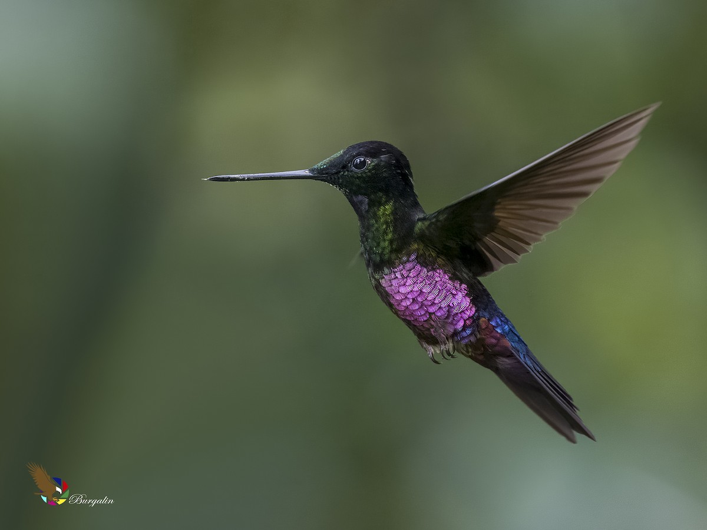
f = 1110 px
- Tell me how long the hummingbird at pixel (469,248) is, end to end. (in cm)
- 12.9cm
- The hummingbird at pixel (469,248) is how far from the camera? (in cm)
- 32.5cm
